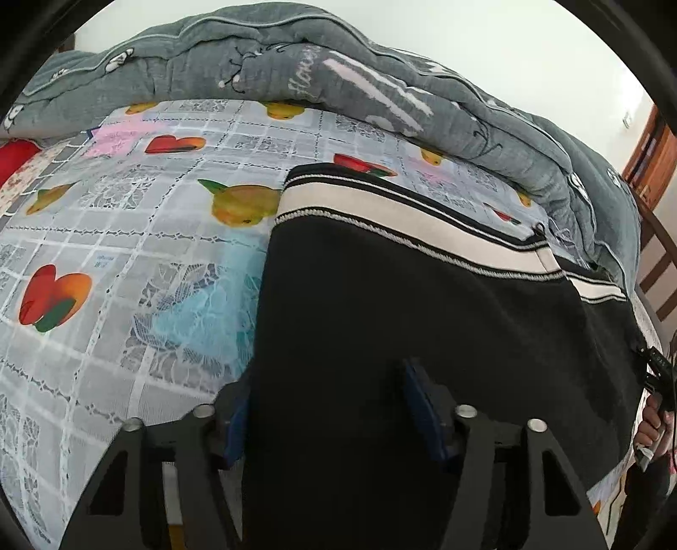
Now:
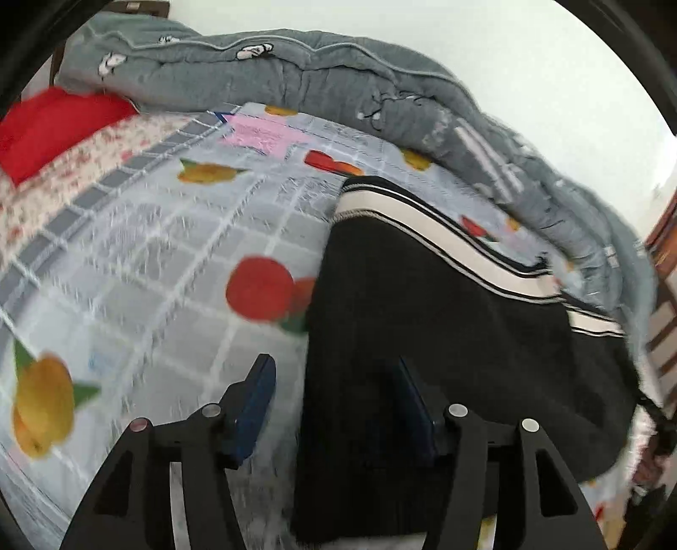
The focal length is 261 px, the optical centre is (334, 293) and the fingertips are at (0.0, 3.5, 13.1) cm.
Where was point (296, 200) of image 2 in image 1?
[95, 197]
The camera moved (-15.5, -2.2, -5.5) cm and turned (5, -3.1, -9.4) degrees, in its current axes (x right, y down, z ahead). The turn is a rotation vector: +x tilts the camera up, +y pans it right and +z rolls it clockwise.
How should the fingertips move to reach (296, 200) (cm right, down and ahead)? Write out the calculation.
Same point in image 1: (95, 197)
Lens distortion: too large to triangulate
Estimated depth: about 22.0 cm
Right of the camera: about -3.4 cm
Down from the camera: about -8.3 cm
Offset = (right, down, depth) - fingertips = (-3.4, -8.3, 22.0) - (0.0, 3.5, 13.1) = (-3.4, -11.8, 8.9) cm
Between the fingers? no
